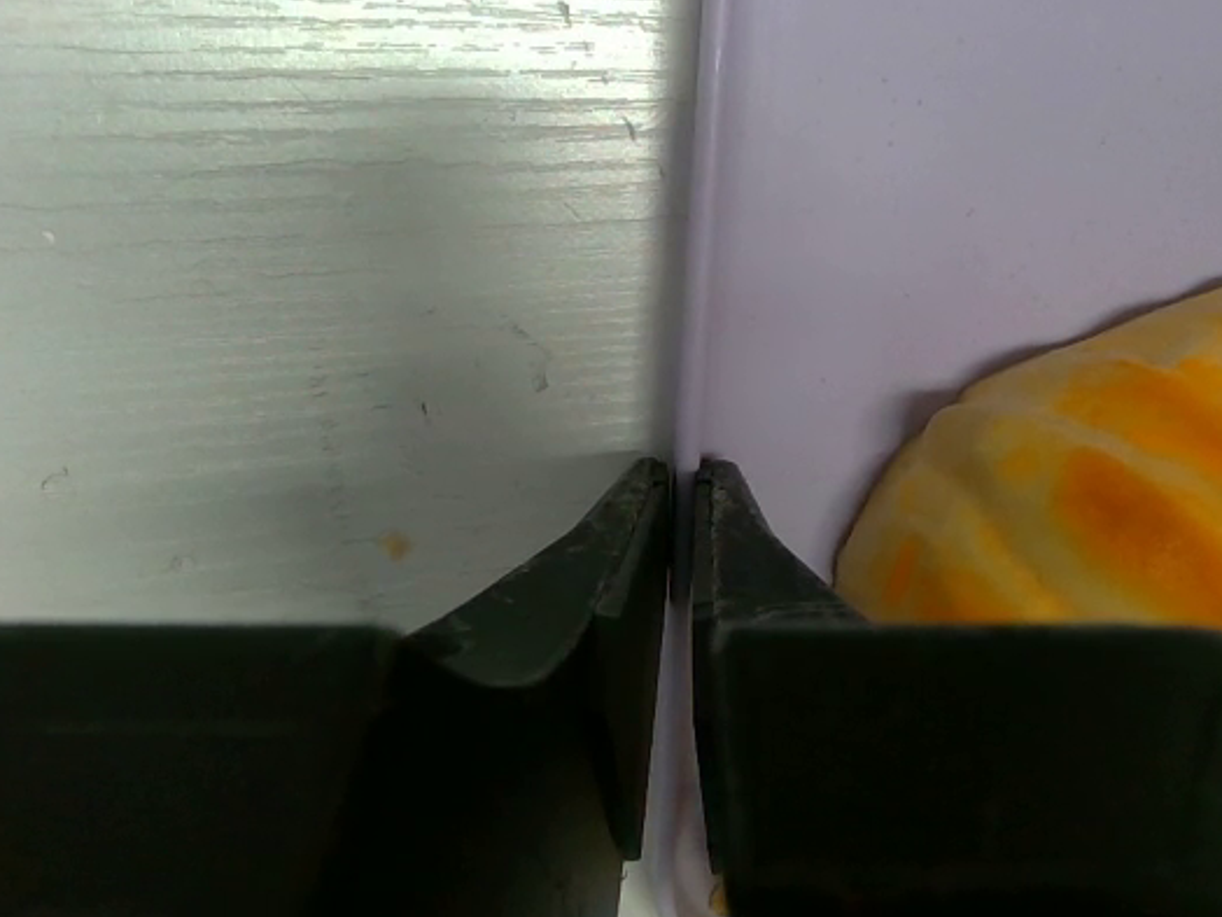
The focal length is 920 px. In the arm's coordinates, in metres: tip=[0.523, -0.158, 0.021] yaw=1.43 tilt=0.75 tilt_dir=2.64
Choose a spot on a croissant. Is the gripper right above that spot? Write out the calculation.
Croissant: pixel (1155, 472)
Where the gripper would land: (681, 480)
Error right in the picture ≈ 0.055 m
Error up in the picture ≈ 0.009 m
Picture right, in the arm's axes = (cos(yaw), sin(yaw)) = (cos(1.43), sin(1.43)) = (0.140, 0.990)
Picture up, in the arm's axes = (-sin(yaw), cos(yaw)) = (-0.990, 0.140)
Move = error right × picture right + error up × picture up = 0.055 × (0.140, 0.990) + 0.009 × (-0.990, 0.140) = (-0.001, 0.056) m
Goal = tip + move = (0.523, -0.158) + (-0.001, 0.056) = (0.522, -0.102) m
Distance to move = √((-0.001)² + 0.056²) = 0.056 m
Lined up (within 0.02 m)? 0.056 ≥ 0.02, so no
